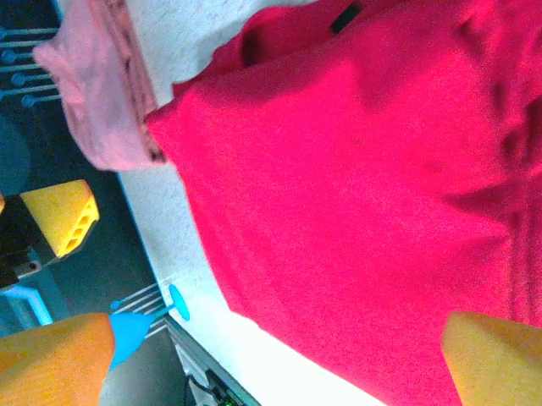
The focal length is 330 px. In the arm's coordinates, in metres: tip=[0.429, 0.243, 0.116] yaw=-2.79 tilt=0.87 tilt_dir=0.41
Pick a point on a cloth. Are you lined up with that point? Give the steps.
Cloth: at (358, 164)
Where the gripper would land if lowered straight down: (410, 236)
Error right in the image ≈ -0.019 m
Error up in the image ≈ 0.028 m
Image right, in the arm's axes = (cos(yaw), sin(yaw)) = (cos(-2.79), sin(-2.79)) = (-0.939, -0.344)
Image up, in the arm's axes = (-sin(yaw), cos(yaw)) = (0.344, -0.939)
Move = error right × image right + error up × image up = -0.019 × (-0.939, -0.344) + 0.028 × (0.344, -0.939) = (0.027, -0.020) m
Goal = tip + move = (0.429, 0.243) + (0.027, -0.020) = (0.456, 0.223) m
Length of the move = √(0.027² + (-0.020)²) = 0.034 m
Lined up (within 0.02 m)? 0.034 ≥ 0.02, so no
